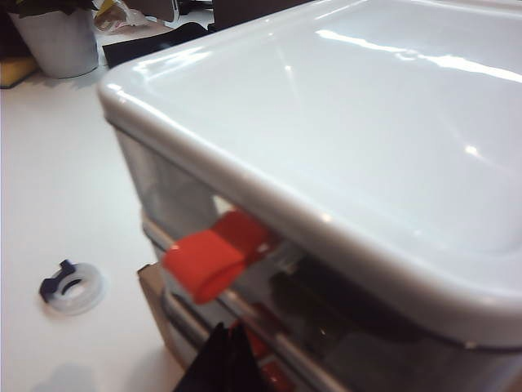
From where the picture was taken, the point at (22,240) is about 42cm away.
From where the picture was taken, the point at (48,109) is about 69cm away.
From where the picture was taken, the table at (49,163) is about 54cm away.
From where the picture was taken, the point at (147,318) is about 33cm away.
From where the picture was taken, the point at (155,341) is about 31cm away.
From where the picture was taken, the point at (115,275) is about 37cm away.
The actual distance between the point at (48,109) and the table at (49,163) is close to 20cm.
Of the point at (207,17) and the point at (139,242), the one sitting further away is the point at (207,17).
